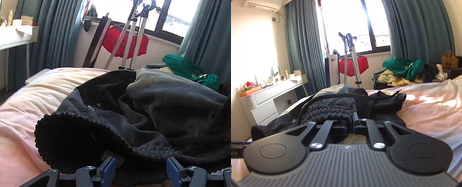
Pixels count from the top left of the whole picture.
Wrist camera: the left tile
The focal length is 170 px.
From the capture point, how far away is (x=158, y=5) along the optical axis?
172.7 centimetres

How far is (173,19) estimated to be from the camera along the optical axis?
5.731 feet

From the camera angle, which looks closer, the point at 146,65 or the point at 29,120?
the point at 29,120

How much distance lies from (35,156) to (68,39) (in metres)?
1.633

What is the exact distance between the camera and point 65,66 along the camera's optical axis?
1.780 m

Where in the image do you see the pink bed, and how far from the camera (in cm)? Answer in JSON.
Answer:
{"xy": [3, 143], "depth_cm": 23.9}

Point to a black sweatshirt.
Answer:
(162, 116)

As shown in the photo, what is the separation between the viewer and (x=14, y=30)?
3.913 ft

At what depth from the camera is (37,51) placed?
5.684ft

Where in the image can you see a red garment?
[141, 45]

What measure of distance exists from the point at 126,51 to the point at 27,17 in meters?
1.107

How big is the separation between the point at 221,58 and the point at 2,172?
79.43 inches

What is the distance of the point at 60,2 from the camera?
5.115 feet

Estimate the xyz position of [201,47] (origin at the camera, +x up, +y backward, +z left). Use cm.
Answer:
(51.2, -160.4, -87.2)

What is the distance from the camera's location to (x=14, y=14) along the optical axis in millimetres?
1541

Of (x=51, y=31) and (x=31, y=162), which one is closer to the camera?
(x=31, y=162)

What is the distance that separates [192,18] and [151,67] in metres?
0.697

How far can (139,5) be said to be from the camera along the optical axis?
44.94 inches

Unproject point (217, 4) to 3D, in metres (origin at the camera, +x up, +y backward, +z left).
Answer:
(1.001, -1.409, -1.010)

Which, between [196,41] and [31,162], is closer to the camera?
[31,162]
